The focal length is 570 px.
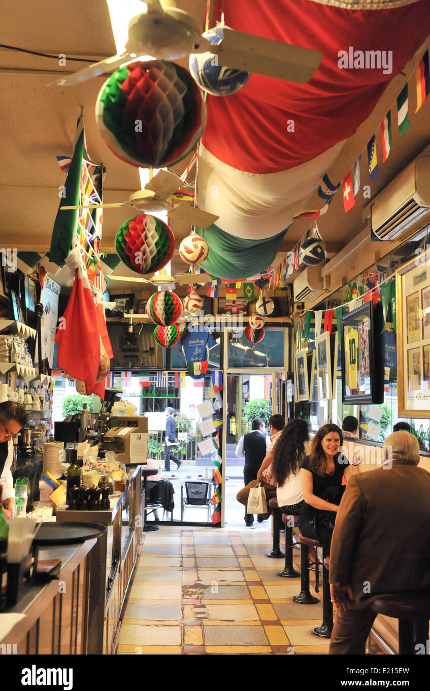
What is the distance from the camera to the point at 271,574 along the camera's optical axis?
6072 millimetres

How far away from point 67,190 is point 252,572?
451cm

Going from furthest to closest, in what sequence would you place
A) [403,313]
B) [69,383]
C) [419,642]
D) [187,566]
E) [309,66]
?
[69,383], [187,566], [403,313], [419,642], [309,66]

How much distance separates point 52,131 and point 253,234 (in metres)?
1.57

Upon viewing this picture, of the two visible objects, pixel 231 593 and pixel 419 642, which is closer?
pixel 419 642

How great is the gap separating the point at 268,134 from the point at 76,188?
168cm

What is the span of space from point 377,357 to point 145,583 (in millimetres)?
3194

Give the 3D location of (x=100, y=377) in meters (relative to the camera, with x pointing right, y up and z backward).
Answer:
(-1.03, -0.29, -5.10)

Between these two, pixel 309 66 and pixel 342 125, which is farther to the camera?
pixel 342 125

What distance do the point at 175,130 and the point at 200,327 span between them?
7.58m

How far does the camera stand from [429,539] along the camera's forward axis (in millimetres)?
2841

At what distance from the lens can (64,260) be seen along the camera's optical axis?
3522 mm

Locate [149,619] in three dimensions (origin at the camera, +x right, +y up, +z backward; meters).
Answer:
(-0.54, -2.26, -4.65)

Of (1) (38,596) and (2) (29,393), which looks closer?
(1) (38,596)

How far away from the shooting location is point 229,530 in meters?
8.40

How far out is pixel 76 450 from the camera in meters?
4.69

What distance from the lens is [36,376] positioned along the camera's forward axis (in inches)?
281

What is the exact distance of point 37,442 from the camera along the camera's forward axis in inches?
275

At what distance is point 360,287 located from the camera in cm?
565

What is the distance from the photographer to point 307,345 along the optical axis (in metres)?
7.56

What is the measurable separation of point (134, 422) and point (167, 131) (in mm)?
4726

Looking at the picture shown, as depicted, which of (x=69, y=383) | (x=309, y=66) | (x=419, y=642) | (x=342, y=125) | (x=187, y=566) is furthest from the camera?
(x=69, y=383)

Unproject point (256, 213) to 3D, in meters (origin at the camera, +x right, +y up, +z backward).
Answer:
(0.25, 0.79, -3.36)
